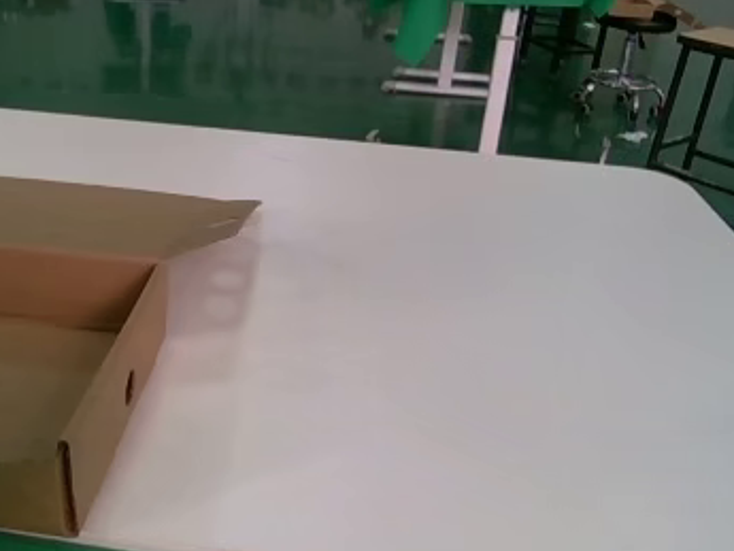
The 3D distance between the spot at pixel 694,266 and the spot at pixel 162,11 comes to 4772 millimetres.
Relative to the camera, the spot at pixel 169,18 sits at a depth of 4798 millimetres.
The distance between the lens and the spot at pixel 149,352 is 484 millimetres.
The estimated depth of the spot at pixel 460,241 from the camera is 715 millimetres.
